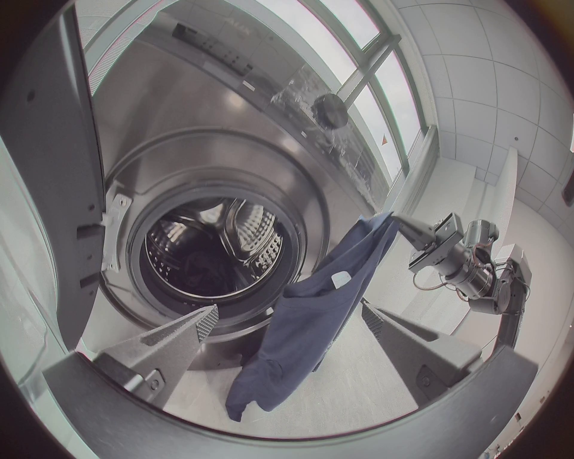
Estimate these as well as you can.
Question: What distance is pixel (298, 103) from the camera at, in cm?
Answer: 17.5 cm or so.

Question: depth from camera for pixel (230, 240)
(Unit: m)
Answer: Roughly 0.556 m from the viewpoint.

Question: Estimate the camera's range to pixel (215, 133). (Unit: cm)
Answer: I'd estimate 16.2 cm.

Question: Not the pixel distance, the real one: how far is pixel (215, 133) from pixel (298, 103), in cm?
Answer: Around 11.7 cm, point to point.

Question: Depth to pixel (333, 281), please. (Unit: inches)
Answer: 8.8 in from the camera.

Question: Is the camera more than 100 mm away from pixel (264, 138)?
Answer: yep

